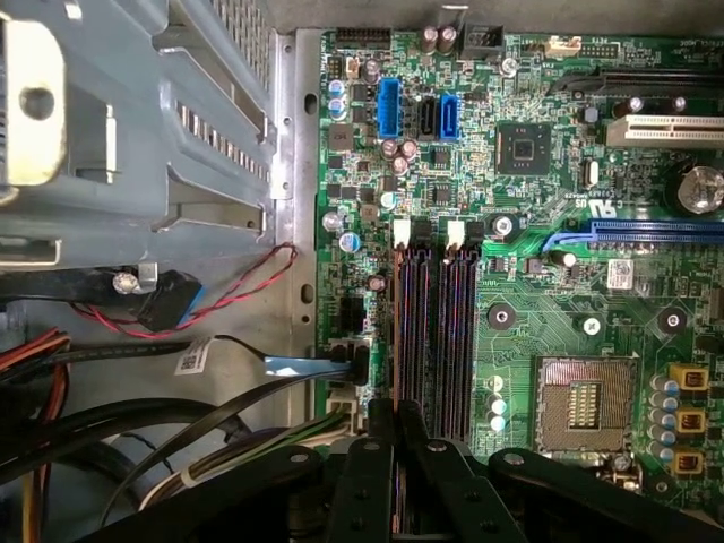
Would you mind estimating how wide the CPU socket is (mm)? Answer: 42
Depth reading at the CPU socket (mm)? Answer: 194
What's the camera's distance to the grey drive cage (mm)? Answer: 75
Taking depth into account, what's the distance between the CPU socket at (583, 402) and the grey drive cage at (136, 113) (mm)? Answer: 197
